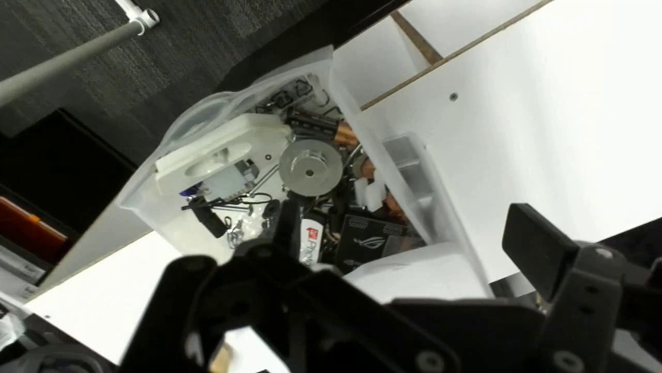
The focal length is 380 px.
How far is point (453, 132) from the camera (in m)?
0.377
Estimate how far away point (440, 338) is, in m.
0.082
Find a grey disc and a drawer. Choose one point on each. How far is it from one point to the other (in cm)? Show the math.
Grey disc: pixel (310, 168), depth: about 25.1 cm
Drawer: pixel (390, 176), depth: about 22.5 cm
Difference across the image: about 4.9 cm
Depth difference = 25.1 - 22.5 = 2.6 cm
Straight-line distance = sqrt(difference across the image^2 + depth difference^2) = sqrt(4.9^2 + 2.6^2) = 5.5 cm
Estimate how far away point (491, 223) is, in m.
0.440
